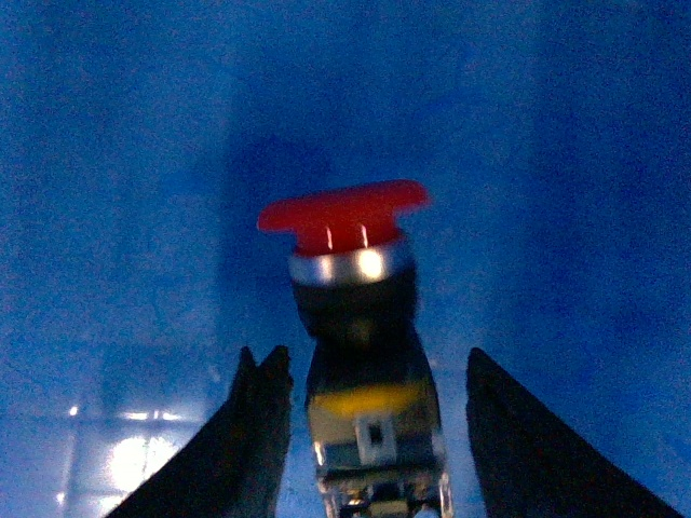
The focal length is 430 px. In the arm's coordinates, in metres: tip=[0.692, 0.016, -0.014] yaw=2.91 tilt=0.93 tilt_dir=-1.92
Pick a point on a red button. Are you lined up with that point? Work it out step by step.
Red button: pixel (353, 218)
Where the gripper would land if lowered vertically: (379, 360)
Offset right in the picture ~ -0.010 m
Offset up in the picture ~ 0.028 m
Picture right, in the arm's axes = (cos(yaw), sin(yaw)) = (cos(2.91), sin(2.91)) = (-0.973, 0.230)
Picture up, in the arm's axes = (-sin(yaw), cos(yaw)) = (-0.230, -0.973)
Move = offset right * picture right + offset up * picture up = -0.010 * (-0.973, 0.230) + 0.028 * (-0.230, -0.973) = (0.003, -0.030) m
New position = tip + move = (0.692, 0.016) + (0.003, -0.030) = (0.695, -0.014) m
Distance to move = sqrt(0.003**2 + (-0.030)**2) = 0.030 m
Lined up (within 0.02 m)? 0.030 >= 0.02, so no
